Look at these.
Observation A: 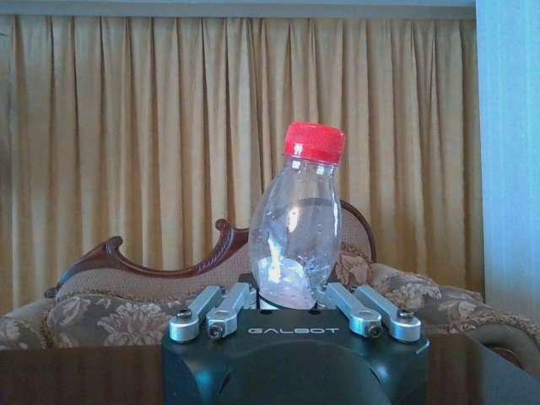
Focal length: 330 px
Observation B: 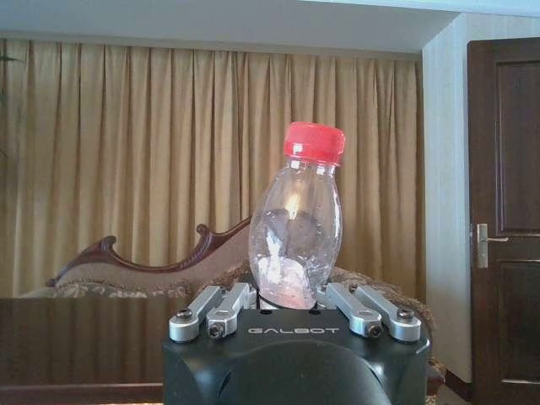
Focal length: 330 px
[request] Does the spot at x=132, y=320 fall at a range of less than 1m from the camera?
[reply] Yes
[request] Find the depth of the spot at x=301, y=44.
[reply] 2.42m or so.
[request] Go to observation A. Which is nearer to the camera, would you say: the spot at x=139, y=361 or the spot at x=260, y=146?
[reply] The spot at x=139, y=361.
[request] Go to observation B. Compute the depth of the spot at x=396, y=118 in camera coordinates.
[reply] It's roughly 2.77m from the lens.
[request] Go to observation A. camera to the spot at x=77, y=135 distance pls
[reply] Looks like 2.22m.
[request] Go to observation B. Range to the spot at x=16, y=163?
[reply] The spot at x=16, y=163 sits about 2.46m away.
